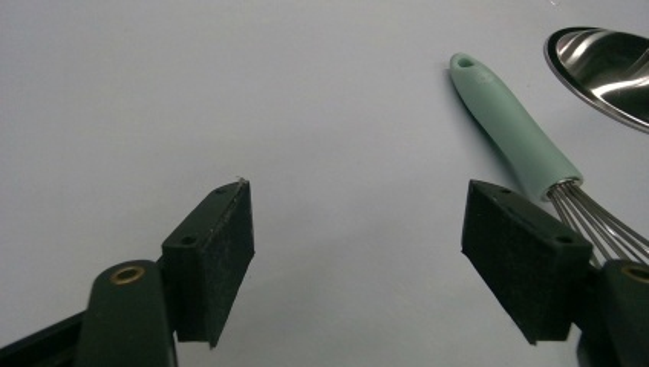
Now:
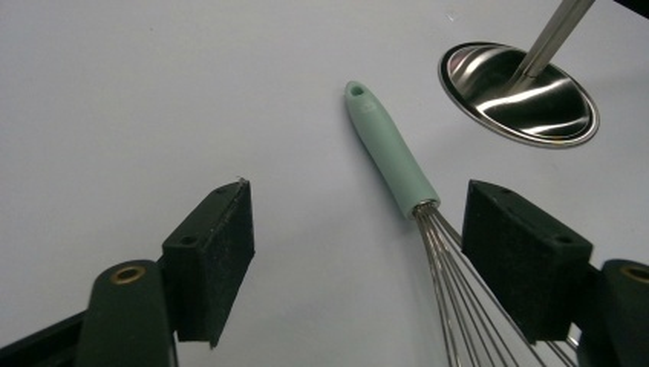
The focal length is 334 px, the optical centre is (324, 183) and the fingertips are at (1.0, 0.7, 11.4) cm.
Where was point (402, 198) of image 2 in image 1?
[532, 177]
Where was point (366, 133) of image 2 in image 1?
[480, 107]
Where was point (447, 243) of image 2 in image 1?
[594, 226]
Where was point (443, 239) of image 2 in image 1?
[589, 222]
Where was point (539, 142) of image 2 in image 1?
out of view
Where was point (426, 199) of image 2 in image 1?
[566, 177]
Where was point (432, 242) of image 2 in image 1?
[574, 226]
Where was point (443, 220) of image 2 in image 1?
[588, 201]
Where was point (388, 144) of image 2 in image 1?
[511, 117]
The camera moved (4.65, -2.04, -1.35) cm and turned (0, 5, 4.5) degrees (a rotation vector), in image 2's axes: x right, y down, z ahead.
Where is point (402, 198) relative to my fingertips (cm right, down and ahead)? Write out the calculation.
Same point in image 1: (532, 177)
Lens distortion: small
Without the rotation = (532, 177) rotated by (0, -5, -4.5) degrees = (493, 163)
Shift in x = 493 - 402 = 91 px
Pixels from centre = 493 - 324 = 169 px
Depth = (focal length * move right - pixels from centre * move ahead) / shift = (334 * 4.65 - 169 * (-1.35)) / 91 = (1553.1 - (-228.15)) / 91 = 1781.25 / 91 = 19.6 cm
Right of the camera = (x - centre x) * depth / focal length = (402 - 324) * 19.6 / 334 = 4.6 cm
Down from the camera = (y - centre y) * depth / focal length = (198 - 183) * 19.6 / 334 = 0.9 cm
From the fingertips = (right, down, depth) - fingertips = (4.6, 0.9, 19.6) - (1.0, 0.7, 11.4) = (3.6, 0.2, 8.2) cm
Between the fingers? no
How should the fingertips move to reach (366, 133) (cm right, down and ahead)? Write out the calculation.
Same point in image 1: (480, 107)
Lens distortion: small
Without the rotation = (480, 107) rotated by (0, -5, -4.5) degrees = (440, 99)
Shift in x = 440 - 366 = 74 px
Pixels from centre = 440 - 324 = 116 px
Depth = (focal length * move right - pixels from centre * move ahead) / shift = (334 * 4.65 - 116 * (-1.35)) / 74 = (1553.1 - (-156.6)) / 74 = 1709.7 / 74 = 23.1 cm
Right of the camera = (x - centre x) * depth / focal length = (366 - 324) * 23.1 / 334 = 2.9 cm
Down from the camera = (y - centre y) * depth / focal length = (133 - 183) * 23.1 / 334 = -3.5 cm
From the fingertips = (right, down, depth) - fingertips = (2.9, -3.5, 23.1) - (1.0, 0.7, 11.4) = (1.9, -4.2, 11.7) cm
Between the fingers? no
